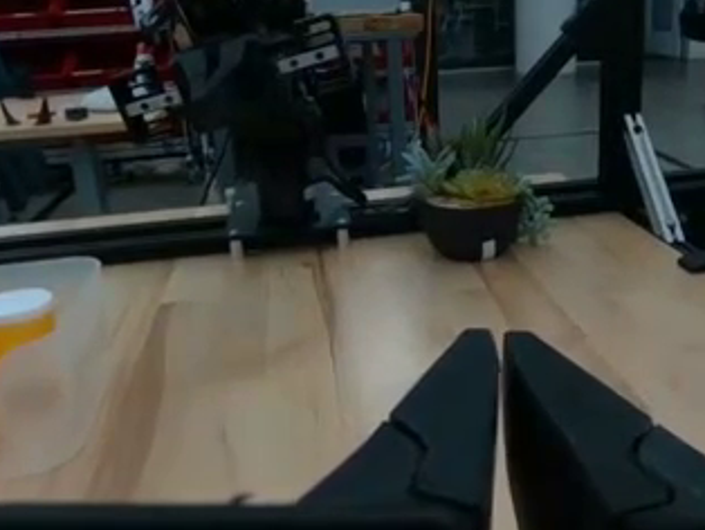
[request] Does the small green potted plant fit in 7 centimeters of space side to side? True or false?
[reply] false
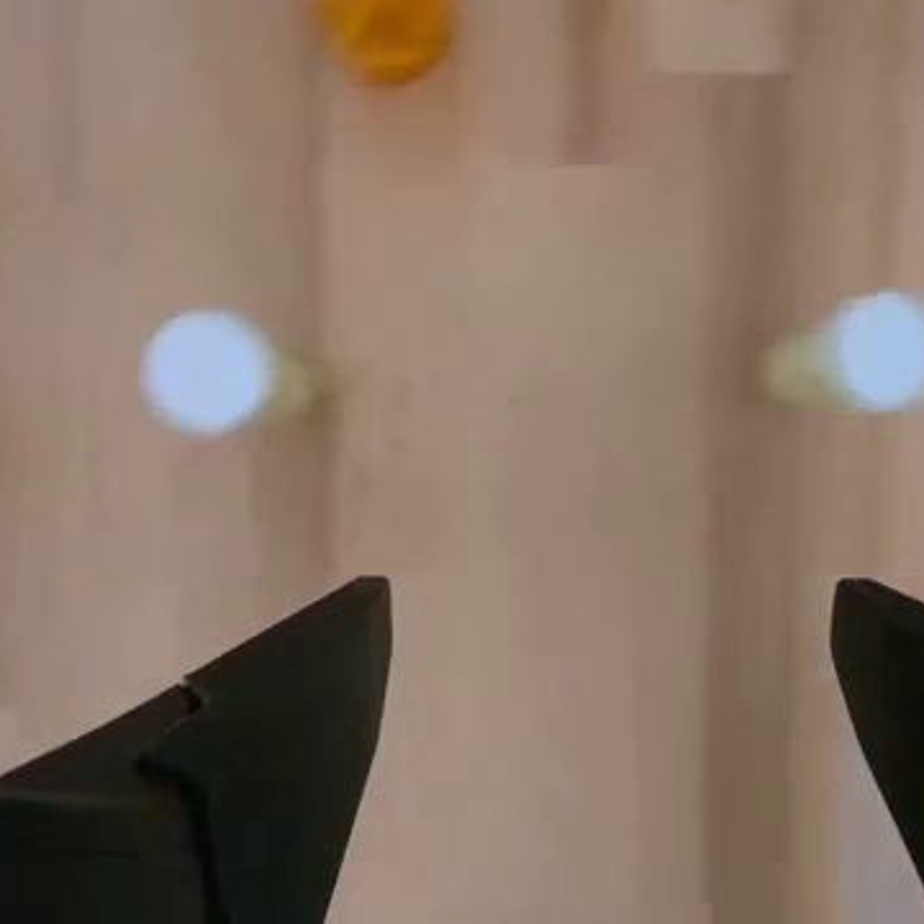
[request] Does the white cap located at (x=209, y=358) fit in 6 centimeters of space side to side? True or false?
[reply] true
